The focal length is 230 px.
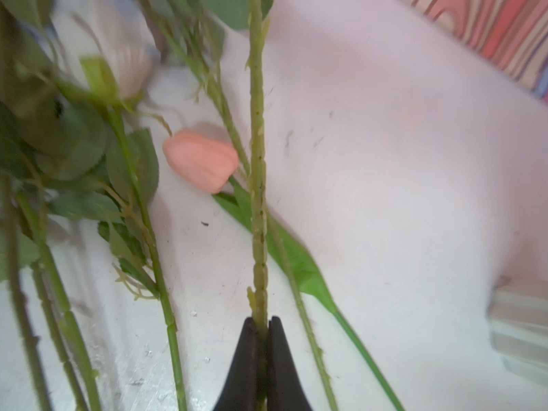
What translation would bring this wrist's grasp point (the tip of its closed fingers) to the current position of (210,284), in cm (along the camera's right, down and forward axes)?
(-3.7, 0.2, 6.3)

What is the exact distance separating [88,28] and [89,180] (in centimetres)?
7.5

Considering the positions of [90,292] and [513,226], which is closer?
[90,292]

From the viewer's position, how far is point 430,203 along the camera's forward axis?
0.743 feet

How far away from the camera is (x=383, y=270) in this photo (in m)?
0.20

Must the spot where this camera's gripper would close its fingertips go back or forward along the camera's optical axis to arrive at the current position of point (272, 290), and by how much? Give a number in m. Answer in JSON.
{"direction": "forward", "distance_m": 0.075}

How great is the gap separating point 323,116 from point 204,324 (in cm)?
18.1

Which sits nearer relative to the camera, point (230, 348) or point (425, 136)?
point (230, 348)

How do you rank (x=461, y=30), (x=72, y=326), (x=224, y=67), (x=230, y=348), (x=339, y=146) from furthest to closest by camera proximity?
(x=461, y=30)
(x=339, y=146)
(x=224, y=67)
(x=230, y=348)
(x=72, y=326)

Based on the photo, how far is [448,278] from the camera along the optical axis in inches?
8.63

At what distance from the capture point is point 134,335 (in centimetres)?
14.0

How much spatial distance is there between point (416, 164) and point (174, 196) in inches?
8.66

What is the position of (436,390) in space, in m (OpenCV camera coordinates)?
(0.131, 0.141, 0.198)

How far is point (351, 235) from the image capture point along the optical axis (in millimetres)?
196

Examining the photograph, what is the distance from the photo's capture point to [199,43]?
16.1 centimetres

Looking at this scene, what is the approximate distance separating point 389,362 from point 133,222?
21.2 cm

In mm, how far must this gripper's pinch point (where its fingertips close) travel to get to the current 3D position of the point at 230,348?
77

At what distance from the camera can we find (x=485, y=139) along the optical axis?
0.863 ft

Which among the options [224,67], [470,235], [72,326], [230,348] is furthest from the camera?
[470,235]

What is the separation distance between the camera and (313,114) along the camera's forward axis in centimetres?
20.3

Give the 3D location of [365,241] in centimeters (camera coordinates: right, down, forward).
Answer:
(7.6, 2.8, 19.9)

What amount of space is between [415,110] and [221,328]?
258 millimetres

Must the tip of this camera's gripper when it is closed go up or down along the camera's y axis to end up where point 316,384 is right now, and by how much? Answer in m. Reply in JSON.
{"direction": "down", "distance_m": 0.070}

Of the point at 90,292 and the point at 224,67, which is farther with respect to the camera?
the point at 224,67

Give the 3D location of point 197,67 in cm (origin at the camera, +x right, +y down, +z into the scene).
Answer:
(-5.6, -9.3, 16.2)

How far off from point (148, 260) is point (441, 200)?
0.26 meters

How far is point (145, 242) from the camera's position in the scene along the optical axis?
0.453 ft
